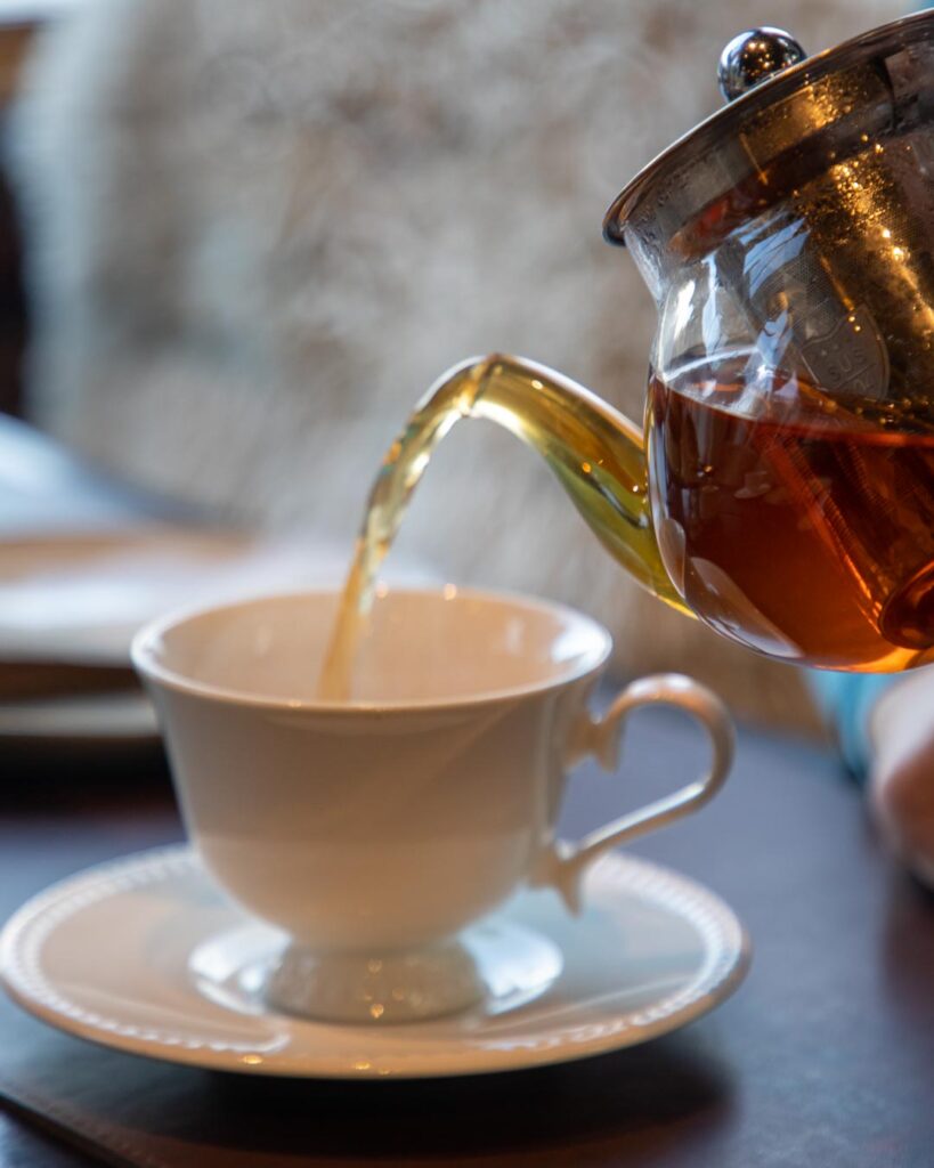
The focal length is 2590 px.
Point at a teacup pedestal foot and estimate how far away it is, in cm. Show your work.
Position in the image: (376, 984)
Edge pixels: (266, 987), (481, 980)
Apparent size = sqrt((481 - 266)^2 + (987 - 980)^2) = 215 px
True size ≈ 4.2 cm
Depth = focal length * true size / apparent size = 2590 * 4.2 / 215 = 50.6 cm
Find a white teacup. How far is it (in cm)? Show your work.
Position in the image: (395, 779)
Edge pixels: (180, 797), (731, 746)
Apparent size = sqrt((731 - 180)^2 + (797 - 746)^2) = 553 px
True size ≈ 10.8 cm
Depth = focal length * true size / apparent size = 2590 * 10.8 / 553 = 50.6 cm
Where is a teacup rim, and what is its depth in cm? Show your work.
Position in the image: (364, 707)
Edge pixels: (133, 662), (609, 650)
Apparent size = sqrt((609 - 133)^2 + (662 - 650)^2) = 476 px
True size ≈ 9.3 cm
Depth = focal length * true size / apparent size = 2590 * 9.3 / 476 = 50.6 cm
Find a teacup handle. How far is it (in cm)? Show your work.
Position in the image: (607, 752)
Edge pixels: (555, 887), (703, 687)
Apparent size = sqrt((703 - 555)^2 + (887 - 687)^2) = 249 px
True size ≈ 5.1 cm
Depth = focal length * true size / apparent size = 2590 * 5.1 / 249 = 53.0 cm
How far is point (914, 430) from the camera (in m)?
0.39
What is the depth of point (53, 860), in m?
0.58
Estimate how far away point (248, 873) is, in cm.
50.7
